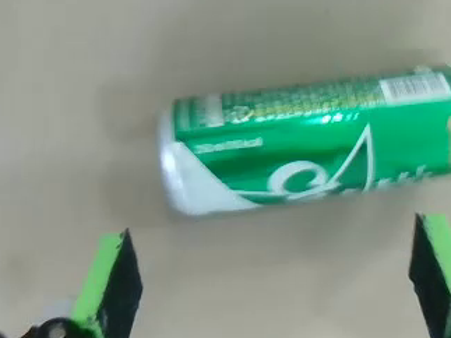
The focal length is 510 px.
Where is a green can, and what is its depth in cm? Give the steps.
Pixel: (320, 137)
Edge pixels: (312, 84), (326, 195)
Size in pixels = √((326 − 312)² + (195 − 84)²) = 112 px
Actual size ≈ 4.7 cm
Distance from the camera = focal length × actual size ÷ size in pixels = 510 × 4.7 ÷ 112 = 21.4 cm
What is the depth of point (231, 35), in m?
0.24
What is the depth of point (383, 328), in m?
0.28
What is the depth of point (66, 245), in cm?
26.0
